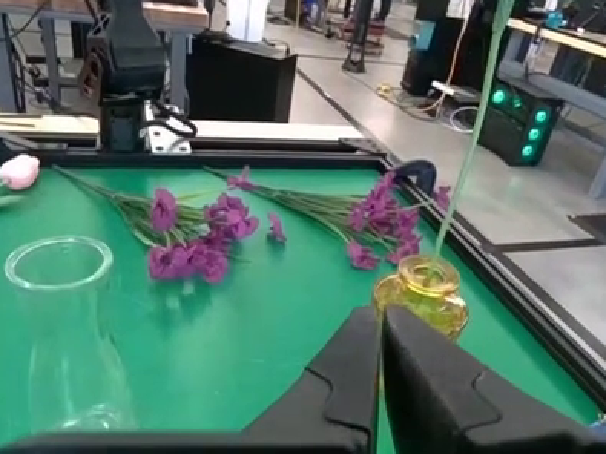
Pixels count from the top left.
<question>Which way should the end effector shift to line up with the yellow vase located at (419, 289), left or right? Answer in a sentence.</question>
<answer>The lateral correction needed for the yellow vase located at (419, 289) is to the right.</answer>
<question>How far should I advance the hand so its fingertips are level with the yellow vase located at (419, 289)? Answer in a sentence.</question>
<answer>Along the gripper's pointing direction, the yellow vase located at (419, 289) lies ahead of the fingertips by 21.9 cm.</answer>
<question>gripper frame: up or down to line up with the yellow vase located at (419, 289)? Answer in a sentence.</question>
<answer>In the gripper's frame, the vertical direction toward the yellow vase located at (419, 289) is down.</answer>
